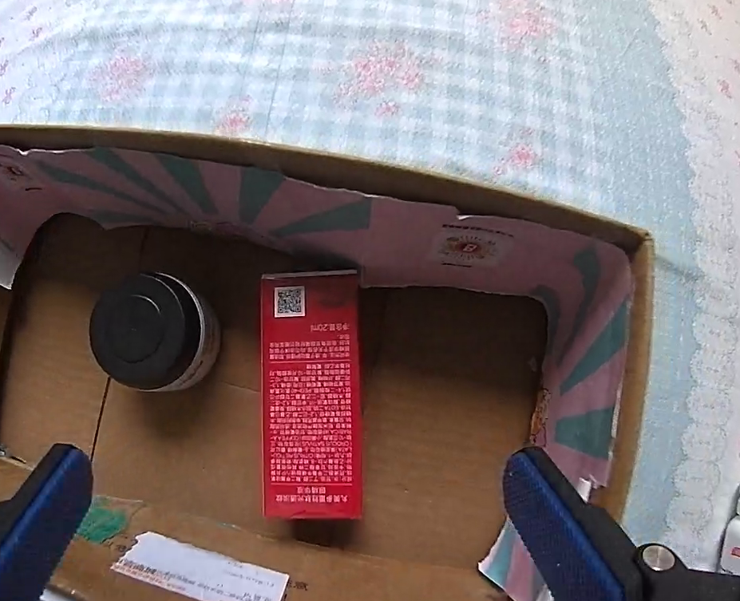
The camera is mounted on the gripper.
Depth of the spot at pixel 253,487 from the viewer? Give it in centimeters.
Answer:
22.4 centimeters
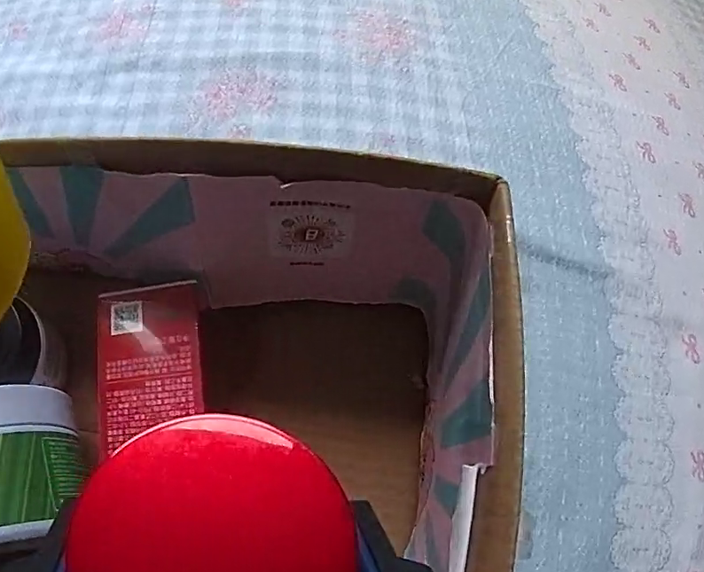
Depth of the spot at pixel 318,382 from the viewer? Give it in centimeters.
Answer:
22.7 centimeters
